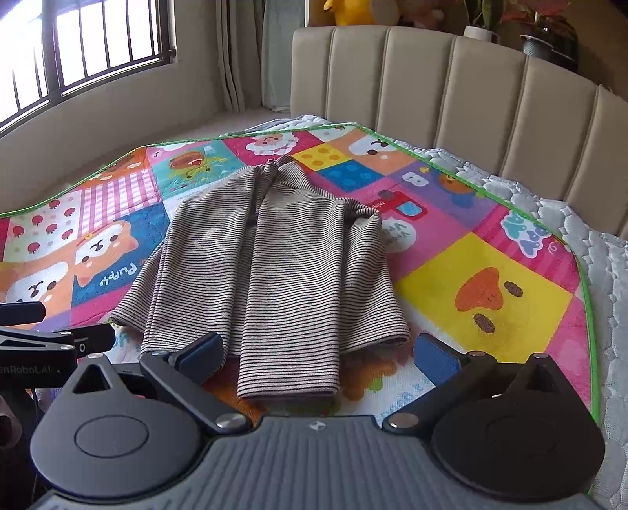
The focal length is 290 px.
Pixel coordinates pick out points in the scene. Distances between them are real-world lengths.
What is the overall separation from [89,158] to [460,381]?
5.423ft

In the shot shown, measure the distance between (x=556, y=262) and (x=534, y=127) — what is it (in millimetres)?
369

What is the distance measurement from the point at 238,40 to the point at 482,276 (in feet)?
5.520

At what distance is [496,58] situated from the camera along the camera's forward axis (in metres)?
0.452

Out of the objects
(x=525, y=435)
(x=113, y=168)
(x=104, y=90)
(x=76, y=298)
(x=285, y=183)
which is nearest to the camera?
(x=525, y=435)

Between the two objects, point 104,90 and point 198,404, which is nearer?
point 198,404

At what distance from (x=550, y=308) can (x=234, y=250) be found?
1.376ft

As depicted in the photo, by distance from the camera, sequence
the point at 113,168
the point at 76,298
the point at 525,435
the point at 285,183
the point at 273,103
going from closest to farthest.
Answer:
the point at 525,435, the point at 76,298, the point at 285,183, the point at 113,168, the point at 273,103

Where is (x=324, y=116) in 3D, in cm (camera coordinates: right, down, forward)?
(2.5, -49.0, 86.8)

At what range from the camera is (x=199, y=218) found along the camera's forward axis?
390 mm

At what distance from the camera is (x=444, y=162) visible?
0.617 meters

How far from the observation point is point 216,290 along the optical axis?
31.9 centimetres

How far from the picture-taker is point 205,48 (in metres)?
1.196

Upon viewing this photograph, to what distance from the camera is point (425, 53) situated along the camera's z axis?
1.842 ft

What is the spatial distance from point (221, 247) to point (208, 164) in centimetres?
34.5

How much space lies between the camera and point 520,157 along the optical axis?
54.0 cm

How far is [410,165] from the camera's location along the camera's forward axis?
55.6cm

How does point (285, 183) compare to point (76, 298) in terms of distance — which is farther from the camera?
point (285, 183)

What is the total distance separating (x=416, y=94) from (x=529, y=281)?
1.841 feet

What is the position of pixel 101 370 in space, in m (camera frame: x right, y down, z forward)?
(-0.065, 0.031, 0.067)

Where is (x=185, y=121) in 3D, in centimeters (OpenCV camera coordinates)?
(-73.6, -81.4, 137.9)

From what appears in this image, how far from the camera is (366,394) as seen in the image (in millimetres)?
242

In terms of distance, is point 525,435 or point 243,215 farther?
point 243,215
